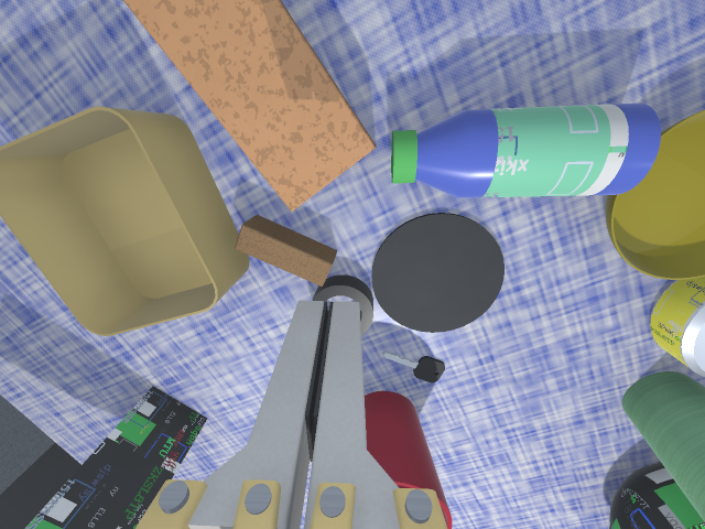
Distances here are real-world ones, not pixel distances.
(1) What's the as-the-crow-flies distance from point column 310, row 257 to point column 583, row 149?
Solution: About 6.5 inches.
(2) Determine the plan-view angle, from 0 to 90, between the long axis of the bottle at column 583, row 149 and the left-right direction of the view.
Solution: About 2°.
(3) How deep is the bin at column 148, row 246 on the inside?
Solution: About 2.0 inches.
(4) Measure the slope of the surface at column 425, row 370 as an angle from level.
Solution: About 0°.
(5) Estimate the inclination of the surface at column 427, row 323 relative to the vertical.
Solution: About 90°.
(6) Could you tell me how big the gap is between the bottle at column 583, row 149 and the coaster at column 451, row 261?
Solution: About 0.8 inches.
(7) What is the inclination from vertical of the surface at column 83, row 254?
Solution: About 0°.
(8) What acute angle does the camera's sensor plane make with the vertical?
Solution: About 67°.
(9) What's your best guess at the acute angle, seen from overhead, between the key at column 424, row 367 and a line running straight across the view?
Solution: About 21°.
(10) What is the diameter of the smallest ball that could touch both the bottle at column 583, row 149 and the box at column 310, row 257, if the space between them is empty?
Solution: About 2.6 inches.
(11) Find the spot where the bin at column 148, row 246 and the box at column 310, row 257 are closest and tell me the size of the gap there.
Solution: About 0.3 inches.
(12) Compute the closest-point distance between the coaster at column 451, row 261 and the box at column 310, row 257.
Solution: About 1.2 inches.
